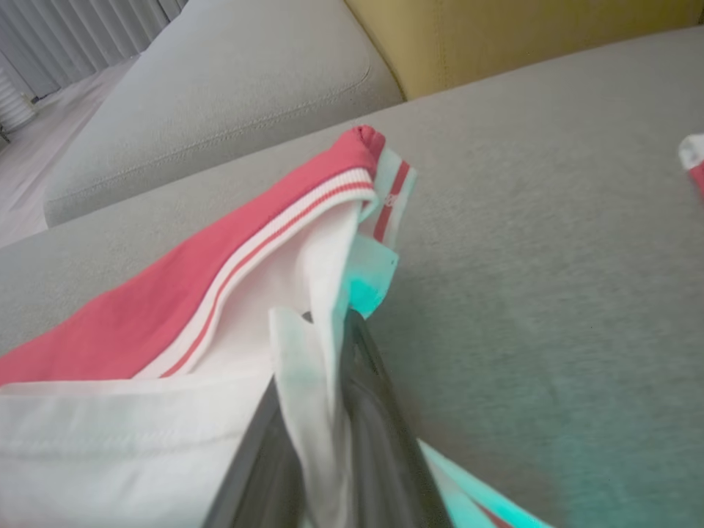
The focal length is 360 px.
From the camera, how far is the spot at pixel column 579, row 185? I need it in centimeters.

It's about 17.8 centimetres away.

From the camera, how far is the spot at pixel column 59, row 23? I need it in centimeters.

It's about 283.4 centimetres away.

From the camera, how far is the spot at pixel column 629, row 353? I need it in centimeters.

It's about 12.0 centimetres away.

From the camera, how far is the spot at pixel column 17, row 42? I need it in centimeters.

It's about 285.0 centimetres away.

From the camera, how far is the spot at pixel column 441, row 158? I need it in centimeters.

It's about 22.1 centimetres away.

